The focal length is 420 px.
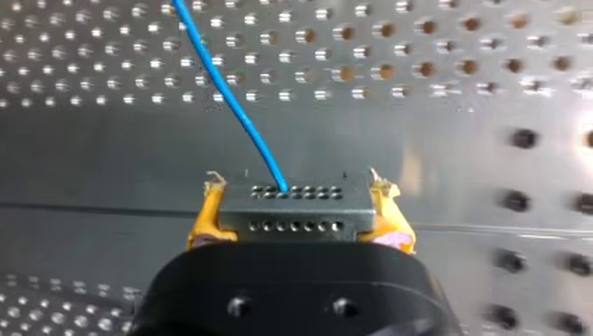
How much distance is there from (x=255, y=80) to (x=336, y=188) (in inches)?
5.27

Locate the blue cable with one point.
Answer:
(224,84)

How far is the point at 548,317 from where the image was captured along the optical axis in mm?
210

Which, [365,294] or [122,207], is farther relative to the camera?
[122,207]

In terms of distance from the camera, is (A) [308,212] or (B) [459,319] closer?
(A) [308,212]

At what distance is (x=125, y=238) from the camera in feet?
0.900

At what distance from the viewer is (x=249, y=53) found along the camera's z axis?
23.6 centimetres

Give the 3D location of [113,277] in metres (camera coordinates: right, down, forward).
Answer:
(-0.122, 0.065, 0.280)

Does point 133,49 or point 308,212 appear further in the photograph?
point 133,49

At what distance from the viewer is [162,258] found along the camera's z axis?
268mm

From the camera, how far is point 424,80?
21.6cm

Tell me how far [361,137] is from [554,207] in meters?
0.100

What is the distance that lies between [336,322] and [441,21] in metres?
0.187

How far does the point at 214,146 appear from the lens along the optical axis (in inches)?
9.81

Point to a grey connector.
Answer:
[294,210]

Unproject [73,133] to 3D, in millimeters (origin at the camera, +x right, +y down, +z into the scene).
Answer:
(-147, -30, 276)

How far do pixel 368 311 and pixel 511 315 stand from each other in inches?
7.01

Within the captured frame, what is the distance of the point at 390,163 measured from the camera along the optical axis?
0.225 metres

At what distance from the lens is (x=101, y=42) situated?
26.3 cm
